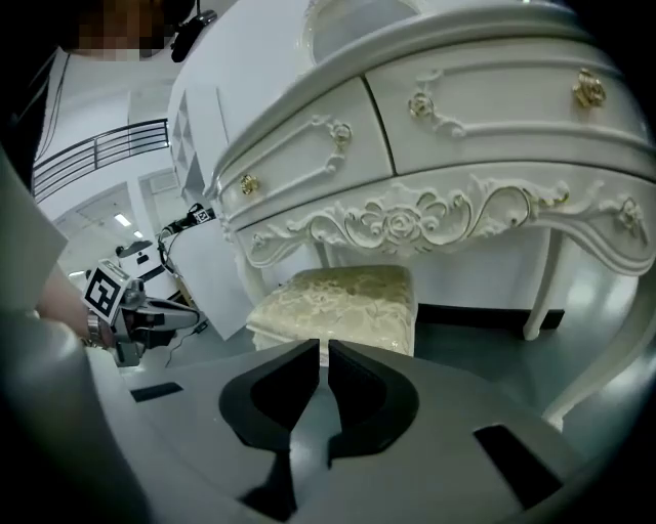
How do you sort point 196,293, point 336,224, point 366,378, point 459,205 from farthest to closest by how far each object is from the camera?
point 196,293
point 336,224
point 459,205
point 366,378

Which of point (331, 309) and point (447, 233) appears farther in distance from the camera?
point (331, 309)

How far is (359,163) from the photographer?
0.467 ft

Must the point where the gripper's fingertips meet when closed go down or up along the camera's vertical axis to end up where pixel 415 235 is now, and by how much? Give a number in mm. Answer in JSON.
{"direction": "up", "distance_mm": 78}

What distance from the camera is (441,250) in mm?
130

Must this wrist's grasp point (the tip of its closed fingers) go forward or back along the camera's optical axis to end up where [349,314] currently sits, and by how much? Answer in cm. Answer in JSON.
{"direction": "forward", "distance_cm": 14.1}

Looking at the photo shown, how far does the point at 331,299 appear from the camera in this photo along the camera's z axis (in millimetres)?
297

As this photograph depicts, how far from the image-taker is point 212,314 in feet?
2.764

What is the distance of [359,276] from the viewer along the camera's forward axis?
33.6 cm

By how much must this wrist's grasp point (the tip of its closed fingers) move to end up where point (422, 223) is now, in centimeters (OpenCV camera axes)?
(9.7, -8.9, 2.5)

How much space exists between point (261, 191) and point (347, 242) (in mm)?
156

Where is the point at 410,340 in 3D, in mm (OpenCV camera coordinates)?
(122, 117, 198)

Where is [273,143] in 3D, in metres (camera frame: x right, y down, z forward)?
(-0.074, -0.161, 0.176)

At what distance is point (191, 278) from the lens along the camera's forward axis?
734mm

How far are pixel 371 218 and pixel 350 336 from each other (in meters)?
0.164

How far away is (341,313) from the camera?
254 millimetres

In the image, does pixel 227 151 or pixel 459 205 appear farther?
pixel 227 151

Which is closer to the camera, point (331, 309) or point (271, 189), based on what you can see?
point (271, 189)

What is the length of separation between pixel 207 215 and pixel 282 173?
0.965 metres

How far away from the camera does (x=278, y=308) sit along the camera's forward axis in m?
0.319

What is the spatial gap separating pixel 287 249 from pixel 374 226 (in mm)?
153

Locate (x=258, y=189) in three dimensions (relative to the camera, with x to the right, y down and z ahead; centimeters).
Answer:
(-10.8, -11.3, 22.0)

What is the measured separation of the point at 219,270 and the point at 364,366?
107.5 centimetres

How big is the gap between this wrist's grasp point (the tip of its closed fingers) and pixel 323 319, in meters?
0.154

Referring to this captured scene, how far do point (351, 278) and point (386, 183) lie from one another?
0.231 metres

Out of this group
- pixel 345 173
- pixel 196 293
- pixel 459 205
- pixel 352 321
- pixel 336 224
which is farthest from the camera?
pixel 196 293

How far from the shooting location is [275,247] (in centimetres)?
26.7
